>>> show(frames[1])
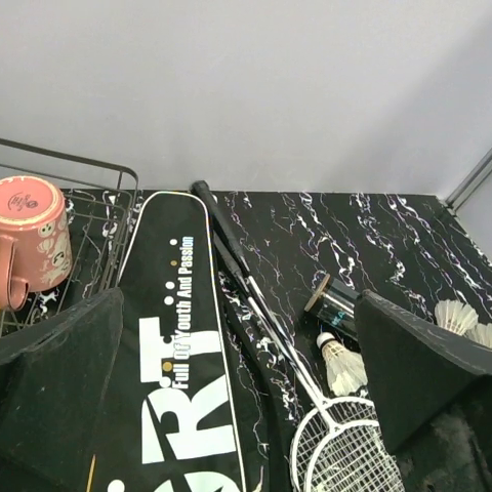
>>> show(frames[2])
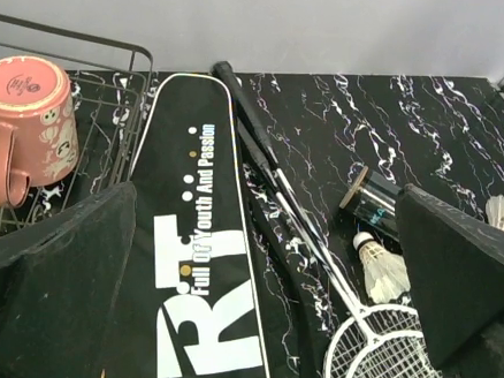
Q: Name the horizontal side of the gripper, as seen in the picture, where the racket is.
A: right
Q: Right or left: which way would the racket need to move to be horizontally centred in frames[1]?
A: left
